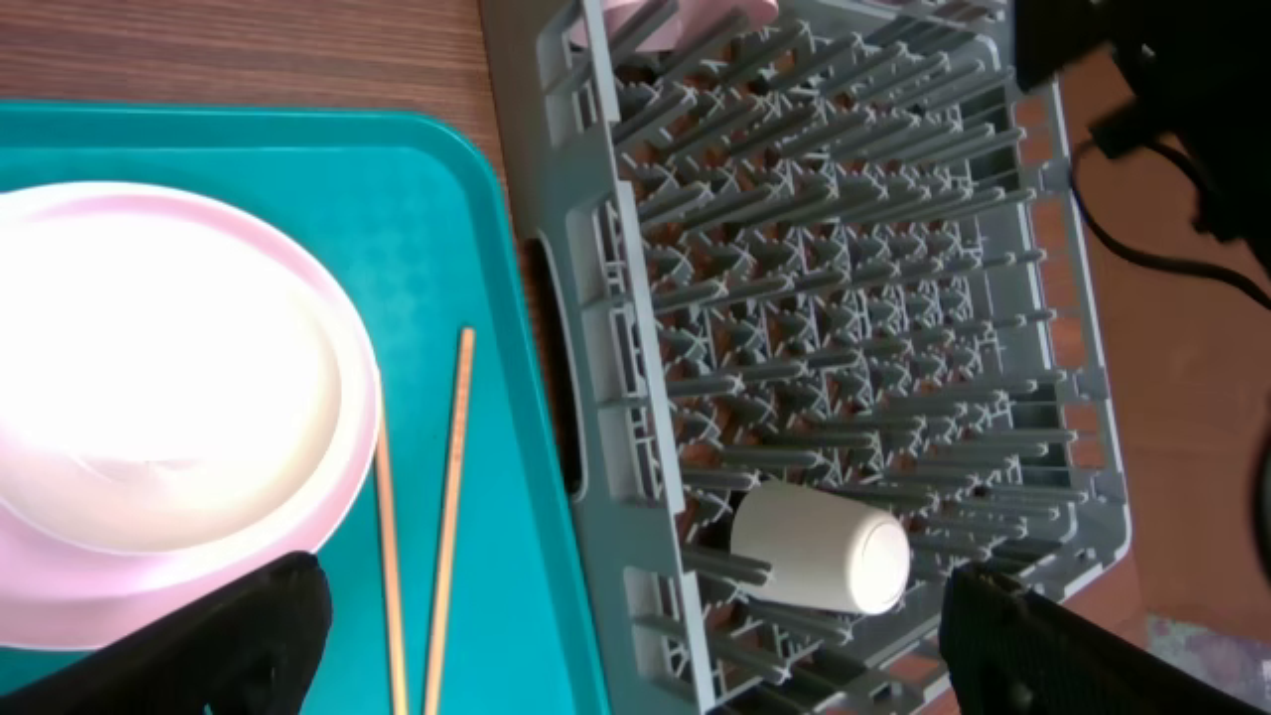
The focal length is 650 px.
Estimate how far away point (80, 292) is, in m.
0.265
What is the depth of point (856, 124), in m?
0.496
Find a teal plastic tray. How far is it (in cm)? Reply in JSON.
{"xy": [368, 181], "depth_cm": 33.9}
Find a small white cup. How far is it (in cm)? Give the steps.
Position in the image: (831, 543)
Endpoints: (731, 532), (908, 567)
Size in pixels = √((908 − 731)² + (567 − 532)²) = 180 px
Actual size ≈ 10.3 cm
Depth = focal length × actual size / size in pixels = 650 × 10.3 / 180 = 37.2 cm
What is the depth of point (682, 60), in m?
0.415
